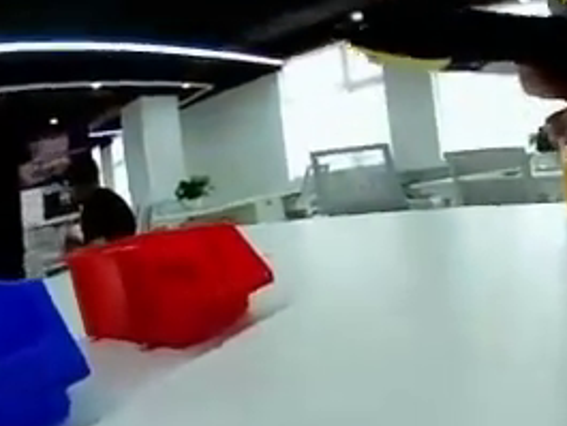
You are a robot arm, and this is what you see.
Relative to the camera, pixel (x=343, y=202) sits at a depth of 234.6 cm.
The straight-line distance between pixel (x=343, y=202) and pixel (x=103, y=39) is 314.2 cm.
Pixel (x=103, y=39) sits 397.1 cm from the camera.
